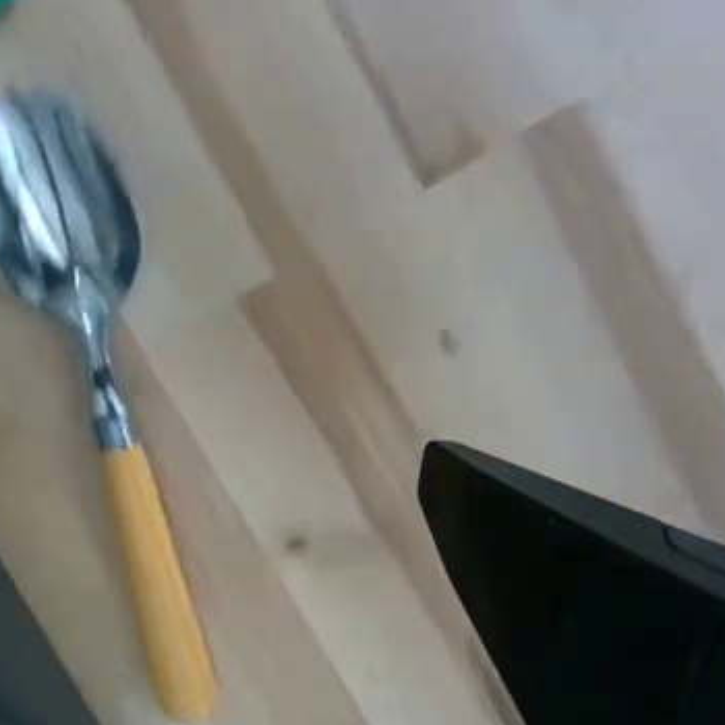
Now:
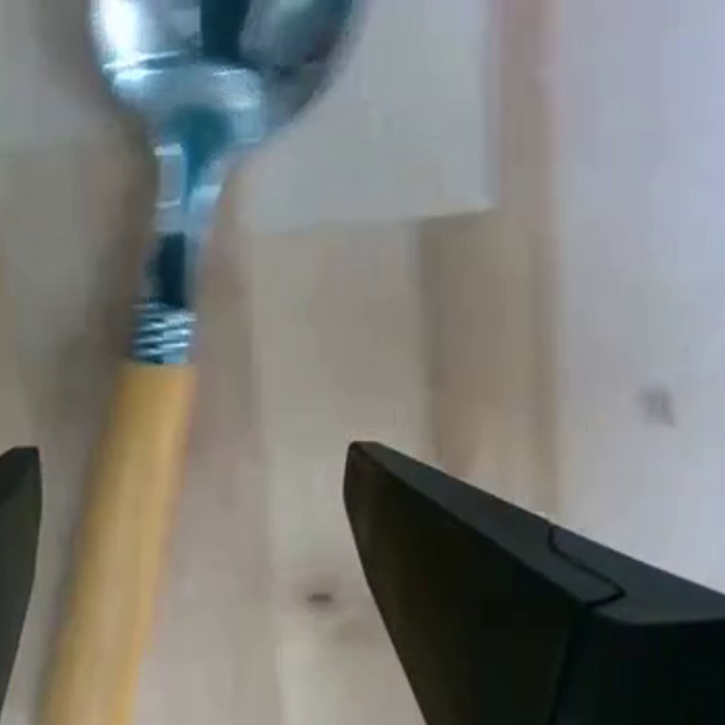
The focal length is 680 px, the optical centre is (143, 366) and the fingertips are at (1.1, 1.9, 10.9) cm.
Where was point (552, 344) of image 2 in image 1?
[360, 335]
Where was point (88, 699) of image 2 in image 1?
[181, 668]
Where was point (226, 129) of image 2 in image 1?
[98, 303]
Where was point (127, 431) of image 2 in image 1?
[122, 495]
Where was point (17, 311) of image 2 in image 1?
[38, 451]
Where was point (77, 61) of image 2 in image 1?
[7, 298]
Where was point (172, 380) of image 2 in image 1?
[134, 456]
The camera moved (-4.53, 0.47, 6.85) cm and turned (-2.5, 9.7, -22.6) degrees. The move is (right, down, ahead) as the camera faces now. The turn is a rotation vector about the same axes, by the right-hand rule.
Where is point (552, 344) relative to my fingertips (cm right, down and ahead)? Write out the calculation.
Same point in image 1: (360, 335)
Lens distortion: small
With the camera's turn undone = (360, 335) rotated by (2.5, -9.7, 22.6) degrees = (243, 368)
Disparity in x = 243 - 552 = -309 px
Pixels from centre = 243 - 143 = 100 px
Depth = (focal length * move right - pixels from centre * move ahead) / disparity = (680 * (-4.53) - 100 * 6.85) / (-309) = (-3080.4 - 685) / (-309) = -3765.4 / (-309) = 12.2 cm
Right of the camera = (x - centre x) * depth / focal length = (552 - 143) * 12.2 / 680 = 7.3 cm
Down from the camera = (y - centre y) * depth / focal length = (344 - 366) * 12.2 / 680 = -0.4 cm
From the fingertips = (right, down, depth) - fingertips = (7.3, -0.4, 12.2) - (1.1, 1.9, 10.9) = (6.2, -2.3, 1.3) cm
Would the fingertips close on that exact spot? no
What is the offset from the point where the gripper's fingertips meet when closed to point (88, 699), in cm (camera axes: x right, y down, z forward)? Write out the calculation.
Same point in image 1: (181, 668)
Lens distortion: small
With the camera's turn undone = (181, 668) rotated by (2.5, -9.7, 22.6) degrees = (-45, 608)
Disparity in x = -45 - 88 = -133 px
Pixels from centre = -45 - 143 = -188 px
Depth = (focal length * move right - pixels from centre * move ahead) / disparity = (680 * (-4.53) - (-188) * 6.85) / (-133) = (-3080.4 - (-1287.8)) / (-133) = -1792.6 / (-133) = 13.5 cm
Right of the camera = (x - centre x) * depth / focal length = (88 - 143) * 13.5 / 680 = -1.1 cm
Down from the camera = (y - centre y) * depth / focal length = (699 - 366) * 13.5 / 680 = 6.6 cm
From the fingertips = (right, down, depth) - fingertips = (-1.1, 6.6, 13.5) - (1.1, 1.9, 10.9) = (-2.2, 4.7, 2.6) cm
Would the fingertips close on that exact spot? no
